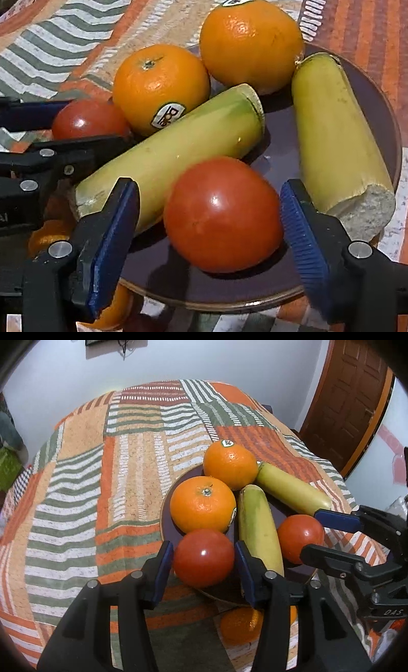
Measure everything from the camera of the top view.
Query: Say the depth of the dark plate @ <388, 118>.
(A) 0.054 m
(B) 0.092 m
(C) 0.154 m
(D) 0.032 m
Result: C
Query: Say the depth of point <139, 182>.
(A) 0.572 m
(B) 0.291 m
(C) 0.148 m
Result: C
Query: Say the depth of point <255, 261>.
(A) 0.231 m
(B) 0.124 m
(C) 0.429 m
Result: B
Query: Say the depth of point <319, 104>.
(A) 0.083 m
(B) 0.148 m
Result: B
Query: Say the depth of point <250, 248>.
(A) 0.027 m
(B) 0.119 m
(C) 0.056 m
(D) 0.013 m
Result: B
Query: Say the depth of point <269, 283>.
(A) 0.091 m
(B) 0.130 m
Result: B
